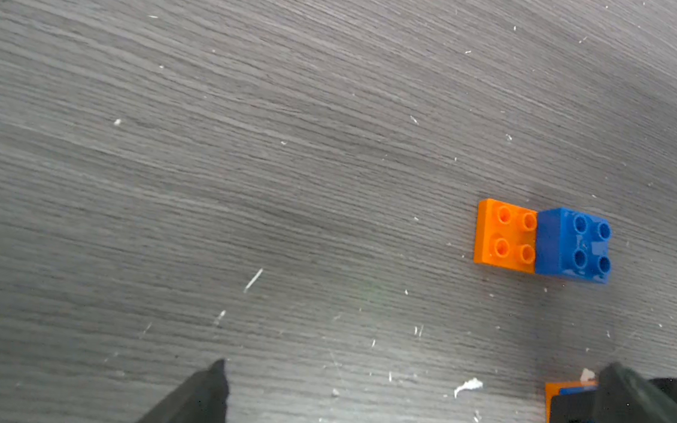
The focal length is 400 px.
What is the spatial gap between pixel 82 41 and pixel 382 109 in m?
0.13

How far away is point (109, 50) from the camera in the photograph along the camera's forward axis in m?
0.18

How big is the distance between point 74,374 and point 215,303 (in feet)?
0.16

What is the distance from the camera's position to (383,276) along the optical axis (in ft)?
0.64

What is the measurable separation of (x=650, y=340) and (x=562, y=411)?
110mm

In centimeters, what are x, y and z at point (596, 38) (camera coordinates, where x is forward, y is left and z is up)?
(25.5, -18.6, 11.7)

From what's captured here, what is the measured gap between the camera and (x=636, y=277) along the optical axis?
0.23 metres

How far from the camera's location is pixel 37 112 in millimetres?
171

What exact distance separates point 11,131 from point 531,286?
243mm

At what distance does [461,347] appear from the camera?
0.20m

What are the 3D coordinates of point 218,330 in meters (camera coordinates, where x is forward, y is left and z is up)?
(0.176, 0.046, -0.044)

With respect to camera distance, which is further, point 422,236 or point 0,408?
point 422,236

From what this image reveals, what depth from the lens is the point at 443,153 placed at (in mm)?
212

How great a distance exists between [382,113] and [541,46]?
5.03 inches

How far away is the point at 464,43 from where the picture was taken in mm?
225

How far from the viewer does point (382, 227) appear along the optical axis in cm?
19.8

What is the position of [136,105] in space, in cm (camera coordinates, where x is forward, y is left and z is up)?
(17.9, 8.2, 4.2)

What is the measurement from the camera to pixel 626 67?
0.26m

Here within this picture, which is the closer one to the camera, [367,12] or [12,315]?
[12,315]

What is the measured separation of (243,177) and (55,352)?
86mm
